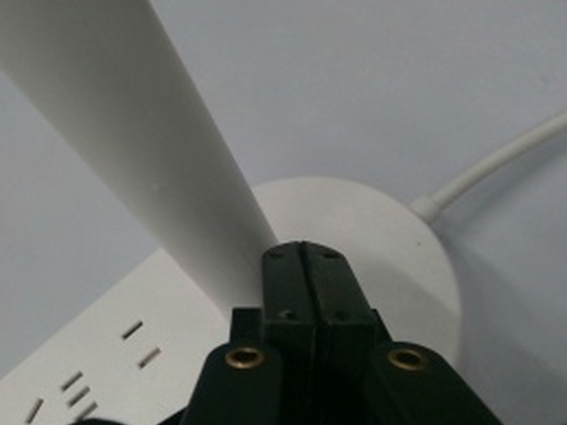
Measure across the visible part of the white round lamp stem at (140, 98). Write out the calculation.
Actual size ~ 2.1 cm
Opposite edges: (79, 155), (180, 62)
Apparent size = sqrt((180 - 79)**2 + (155 - 62)**2) = 137 px
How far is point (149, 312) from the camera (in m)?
0.153
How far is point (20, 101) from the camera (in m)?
0.327
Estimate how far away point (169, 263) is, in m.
0.161
